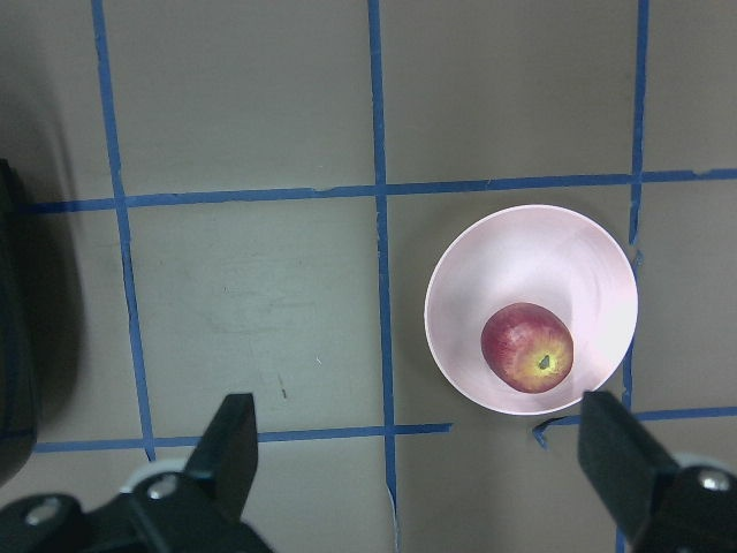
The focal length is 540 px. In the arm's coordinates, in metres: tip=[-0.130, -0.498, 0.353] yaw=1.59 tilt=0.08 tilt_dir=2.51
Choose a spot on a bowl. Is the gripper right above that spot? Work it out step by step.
Bowl: pixel (546, 256)
Where the gripper would land: (380, 262)
Gap right in the image ≈ 0.156 m
Gap up in the image ≈ 0.004 m
Image right, in the arm's axes = (cos(yaw), sin(yaw)) = (cos(1.59), sin(1.59)) = (-0.019, 1.000)
Image up, in the arm's axes = (-sin(yaw), cos(yaw)) = (-1.000, -0.019)
Move = gap right · image right + gap up · image up = 0.156 · (-0.019, 1.000) + 0.004 · (-1.000, -0.019) = (-0.007, 0.156) m
Target = tip + move = (-0.130, -0.498) + (-0.007, 0.156) = (-0.137, -0.342) m
Distance to move = √((-0.007)² + 0.156²) = 0.156 m
Lined up (within 0.02 m)? 0.156 ≥ 0.02, so no
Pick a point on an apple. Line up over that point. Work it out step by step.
Apple: pixel (525, 340)
Where the gripper would land: (380, 262)
Gap right in the image ≈ 0.118 m
Gap up in the image ≈ -0.059 m
Image right, in the arm's axes = (cos(yaw), sin(yaw)) = (cos(1.59), sin(1.59)) = (-0.019, 1.000)
Image up, in the arm's axes = (-sin(yaw), cos(yaw)) = (-1.000, -0.019)
Move = gap right · image right + gap up · image up = 0.118 · (-0.019, 1.000) + (-0.059) · (-1.000, -0.019) = (0.057, 0.119) m
Target = tip + move = (-0.130, -0.498) + (0.057, 0.119) = (-0.073, -0.379) m
Distance to move = √(0.057² + 0.119²) = 0.132 m
Already lined up (within 0.02 m)? 0.132 ≥ 0.02, so no
